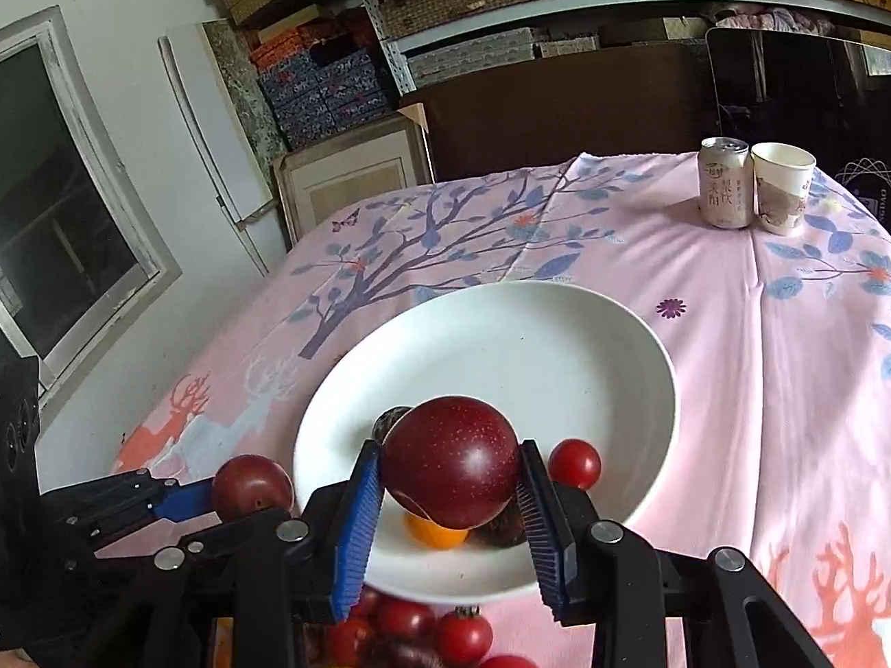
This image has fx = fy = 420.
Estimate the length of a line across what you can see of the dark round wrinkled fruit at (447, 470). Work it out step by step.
Real size: about 3.8 cm
Edges: (437, 524), (462, 396)
Apparent size = sqrt((462 - 437)^2 + (524 - 396)^2) = 130 px
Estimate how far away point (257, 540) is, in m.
0.073
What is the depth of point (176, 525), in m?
0.296
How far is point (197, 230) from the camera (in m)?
1.251
